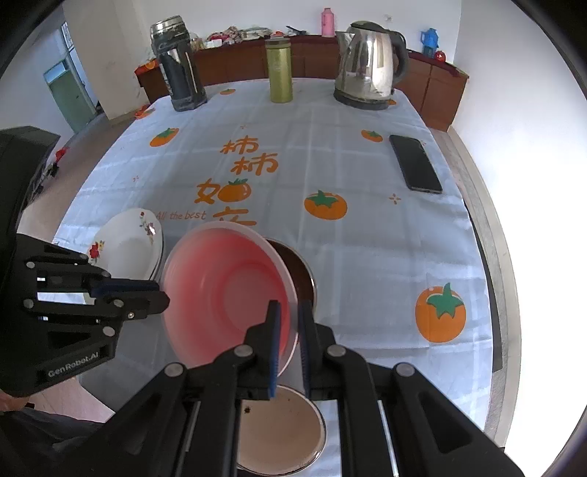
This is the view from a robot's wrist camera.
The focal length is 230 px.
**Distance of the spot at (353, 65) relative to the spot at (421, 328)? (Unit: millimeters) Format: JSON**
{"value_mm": 586}

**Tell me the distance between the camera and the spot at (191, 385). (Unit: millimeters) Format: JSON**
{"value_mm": 66}

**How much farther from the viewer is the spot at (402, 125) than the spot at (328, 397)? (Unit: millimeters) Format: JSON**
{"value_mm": 370}

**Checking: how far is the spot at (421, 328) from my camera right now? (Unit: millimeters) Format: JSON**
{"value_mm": 231}

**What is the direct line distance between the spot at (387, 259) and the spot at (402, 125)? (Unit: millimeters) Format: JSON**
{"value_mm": 388}

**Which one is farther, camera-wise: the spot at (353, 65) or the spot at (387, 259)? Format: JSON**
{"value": "spot at (353, 65)"}

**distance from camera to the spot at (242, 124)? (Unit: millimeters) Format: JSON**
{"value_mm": 455}

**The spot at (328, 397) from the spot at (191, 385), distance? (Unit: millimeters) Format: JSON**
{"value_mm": 50}

